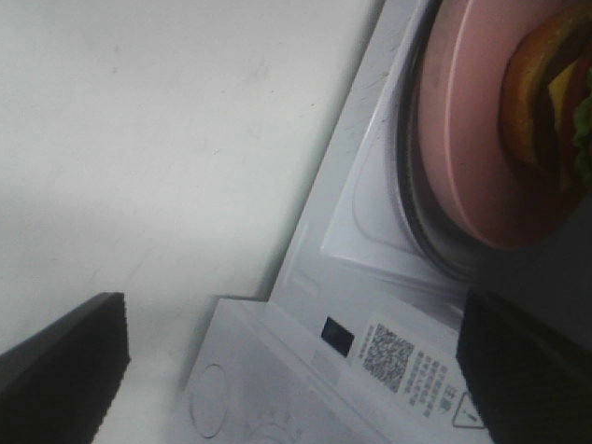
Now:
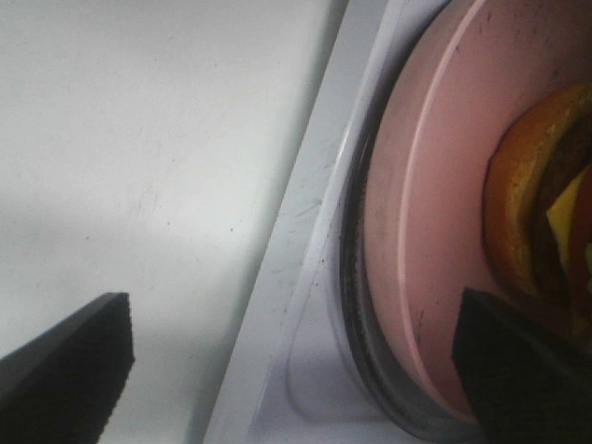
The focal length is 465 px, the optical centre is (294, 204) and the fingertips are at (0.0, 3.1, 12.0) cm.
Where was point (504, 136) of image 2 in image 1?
[521, 42]
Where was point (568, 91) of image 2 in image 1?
[572, 7]
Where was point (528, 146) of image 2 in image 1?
[539, 44]
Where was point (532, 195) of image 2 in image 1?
[539, 81]
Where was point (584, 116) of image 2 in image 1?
[583, 25]
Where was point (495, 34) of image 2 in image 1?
out of view
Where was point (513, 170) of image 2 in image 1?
[526, 62]
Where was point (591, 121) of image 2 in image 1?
[587, 28]
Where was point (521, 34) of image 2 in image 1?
out of view
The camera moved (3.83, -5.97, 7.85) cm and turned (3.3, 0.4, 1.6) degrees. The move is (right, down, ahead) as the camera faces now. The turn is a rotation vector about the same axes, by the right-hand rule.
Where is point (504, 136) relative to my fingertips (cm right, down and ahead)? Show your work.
Same point in image 1: (521, 42)
Lens distortion: small
Without the rotation = (521, 42) rotated by (-3.3, -0.4, -1.6) degrees = (509, 66)
Disparity in y = 66 - 136 = -70 px
Pixels from centre = 66 - 204 = -138 px
Depth = (focal length · move down - pixels from centre · move ahead) / disparity = (465 · (-5.97) - (-138) · 7.85) / (-70) = (-2776.05 - (-1083.3)) / (-70) = -1692.75 / (-70) = 24.2 cm
Right of the camera = (x - centre x) · depth / focal length = (504 - 294) · 24.2 / 465 = 10.9 cm
Down from the camera = (y - centre y) · depth / focal length = (136 - 204) · 24.2 / 465 = -3.5 cm
From the fingertips = (right, down, depth) - fingertips = (10.9, -3.5, 24.2) - (0.0, 3.1, 12.0) = (10.9, -6.6, 12.2) cm
Would closing now pinch that exact spot? no
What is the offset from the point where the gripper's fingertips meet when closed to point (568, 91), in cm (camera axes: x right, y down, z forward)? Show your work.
Same point in image 1: (572, 7)
Lens distortion: small
Without the rotation = (572, 7) rotated by (-3.3, -0.4, -1.6) degrees = (556, 31)
Disparity in y = 31 - 91 = -60 px
Pixels from centre = 31 - 204 = -173 px
Depth = (focal length · move down - pixels from centre · move ahead) / disparity = (465 · (-5.97) - (-173) · 7.85) / (-60) = (-2776.05 - (-1358.05)) / (-60) = -1418 / (-60) = 23.6 cm
Right of the camera ≈ 13.7 cm
Down from the camera ≈ -5.7 cm
From the fingertips = (right, down, depth) - fingertips = (13.7, -5.7, 23.6) - (0.0, 3.1, 12.0) = (13.7, -8.8, 11.6) cm
Would closing now pinch that exact spot? no
